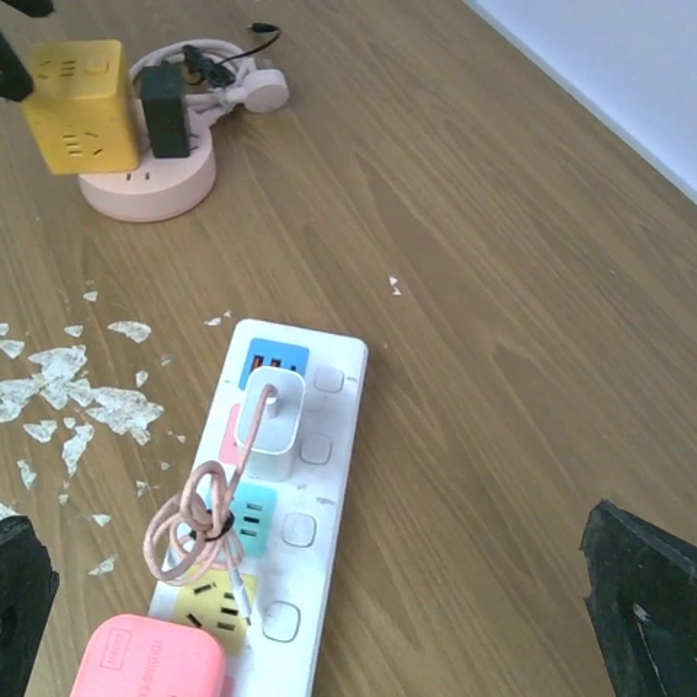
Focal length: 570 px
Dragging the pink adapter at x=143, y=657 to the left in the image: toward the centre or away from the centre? Away from the centre.
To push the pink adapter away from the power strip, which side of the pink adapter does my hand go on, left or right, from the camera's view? Right.
